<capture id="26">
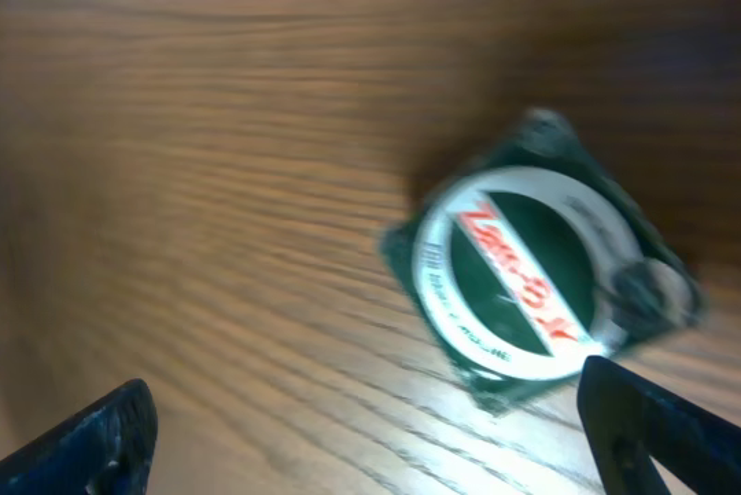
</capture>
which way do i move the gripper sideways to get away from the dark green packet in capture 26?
left
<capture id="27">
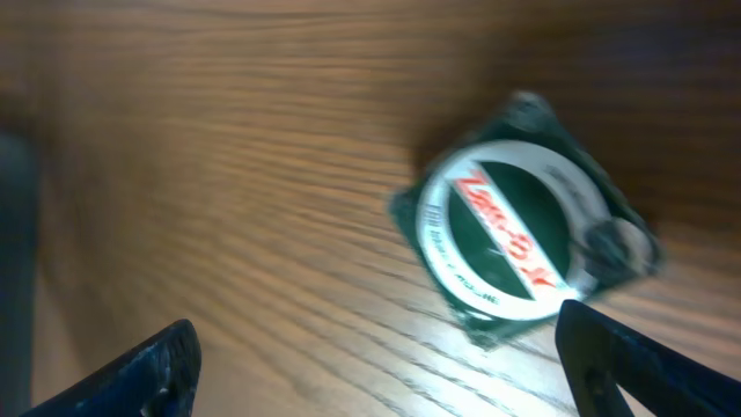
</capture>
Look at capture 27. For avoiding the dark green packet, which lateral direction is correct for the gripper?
left
